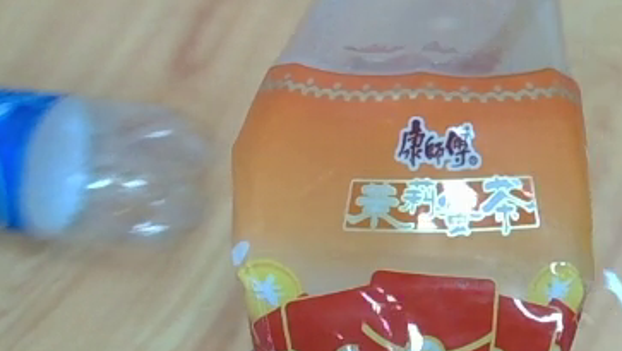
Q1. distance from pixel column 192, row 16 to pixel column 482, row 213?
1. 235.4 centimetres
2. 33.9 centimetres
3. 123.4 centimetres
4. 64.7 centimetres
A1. 2. 33.9 centimetres

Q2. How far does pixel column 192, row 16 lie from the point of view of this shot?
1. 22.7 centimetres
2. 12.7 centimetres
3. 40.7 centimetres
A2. 3. 40.7 centimetres

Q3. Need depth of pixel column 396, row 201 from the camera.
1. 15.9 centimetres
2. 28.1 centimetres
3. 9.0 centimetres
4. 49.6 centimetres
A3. 3. 9.0 centimetres

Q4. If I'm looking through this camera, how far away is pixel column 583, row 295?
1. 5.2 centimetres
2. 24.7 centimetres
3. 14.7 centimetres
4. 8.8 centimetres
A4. 4. 8.8 centimetres

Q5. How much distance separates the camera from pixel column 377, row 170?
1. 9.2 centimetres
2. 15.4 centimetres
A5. 1. 9.2 centimetres

